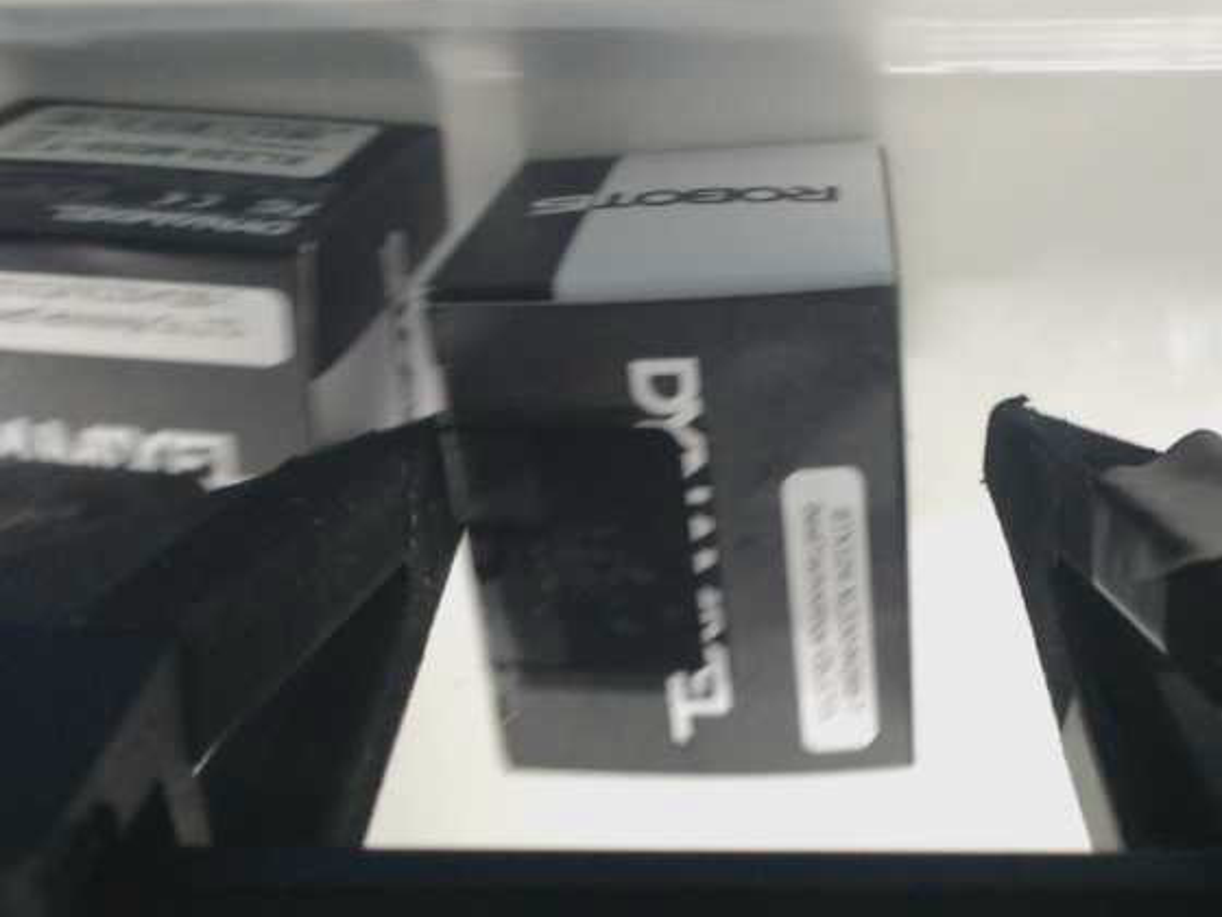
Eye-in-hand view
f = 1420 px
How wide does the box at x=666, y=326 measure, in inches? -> 1.7 in.
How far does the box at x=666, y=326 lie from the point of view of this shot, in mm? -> 135 mm.
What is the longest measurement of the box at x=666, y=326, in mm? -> 74 mm.
